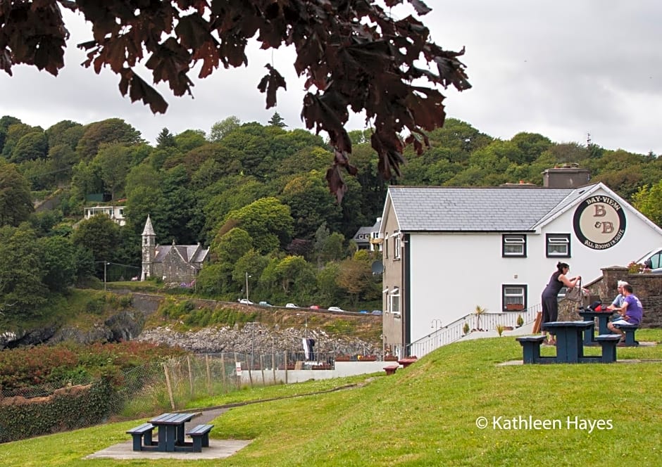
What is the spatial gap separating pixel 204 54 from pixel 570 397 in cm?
848

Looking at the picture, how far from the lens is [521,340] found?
15094 millimetres

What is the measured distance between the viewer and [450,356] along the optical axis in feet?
63.7

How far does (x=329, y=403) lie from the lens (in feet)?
63.6

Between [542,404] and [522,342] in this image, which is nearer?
[542,404]

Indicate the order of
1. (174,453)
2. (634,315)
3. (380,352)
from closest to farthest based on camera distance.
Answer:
1. (174,453)
2. (634,315)
3. (380,352)

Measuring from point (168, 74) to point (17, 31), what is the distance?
2.52 ft

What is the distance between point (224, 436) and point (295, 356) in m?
30.0

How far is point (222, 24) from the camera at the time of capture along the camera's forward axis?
13.9ft

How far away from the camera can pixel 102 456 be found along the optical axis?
14523 mm

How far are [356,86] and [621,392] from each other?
8526 mm

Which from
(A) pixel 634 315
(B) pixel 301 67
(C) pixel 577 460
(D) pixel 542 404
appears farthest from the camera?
(A) pixel 634 315

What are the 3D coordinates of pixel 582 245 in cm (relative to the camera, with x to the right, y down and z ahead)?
(1109, 54, 3859)

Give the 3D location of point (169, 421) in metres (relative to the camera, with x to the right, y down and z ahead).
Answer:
(-2.66, 3.10, 14.45)

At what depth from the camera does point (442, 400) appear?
13.0m

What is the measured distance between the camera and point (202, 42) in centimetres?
423

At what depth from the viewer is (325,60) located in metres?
4.11

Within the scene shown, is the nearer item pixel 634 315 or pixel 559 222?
pixel 634 315

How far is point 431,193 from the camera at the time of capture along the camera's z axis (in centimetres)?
3969

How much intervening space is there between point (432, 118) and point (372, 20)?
0.64 metres

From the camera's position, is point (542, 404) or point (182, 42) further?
point (542, 404)

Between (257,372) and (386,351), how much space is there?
399 inches

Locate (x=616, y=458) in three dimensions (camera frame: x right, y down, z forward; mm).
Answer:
(2739, 2165, 8406)
